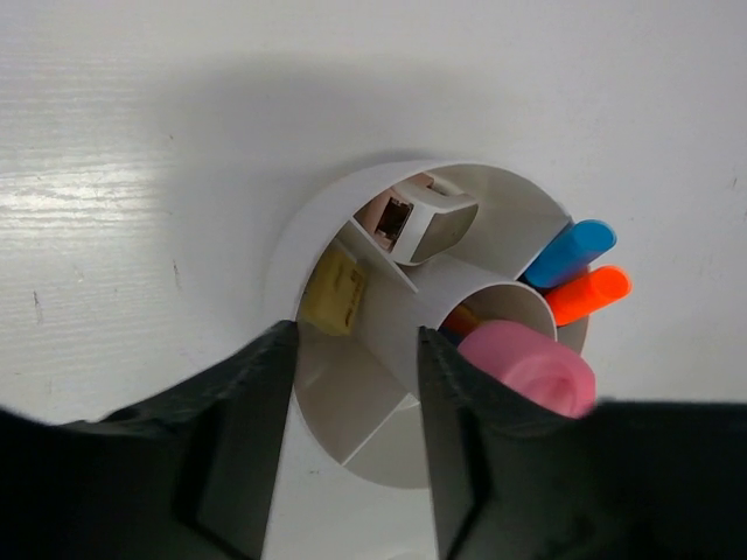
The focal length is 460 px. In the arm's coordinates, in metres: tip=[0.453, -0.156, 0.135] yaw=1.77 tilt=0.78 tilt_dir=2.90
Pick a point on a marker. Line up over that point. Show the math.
Marker: at (587, 239)
Going straight down, the gripper lands at: (309, 298)
Gap right in the picture ≈ 0.105 m
Gap up in the picture ≈ 0.028 m
Picture right, in the arm's axes = (cos(yaw), sin(yaw)) = (cos(1.77), sin(1.77)) = (-0.198, 0.980)
Picture up, in the arm's axes = (-sin(yaw), cos(yaw)) = (-0.980, -0.198)
Move = gap right * picture right + gap up * picture up = 0.105 * (-0.198, 0.980) + 0.028 * (-0.980, -0.198) = (-0.048, 0.097) m
Target = tip + move = (0.453, -0.156) + (-0.048, 0.097) = (0.405, -0.059) m
Length of the move = sqrt((-0.048)^2 + 0.097^2) = 0.108 m
Lined up before the move (within 0.02 m)? 0.108 >= 0.02, so no
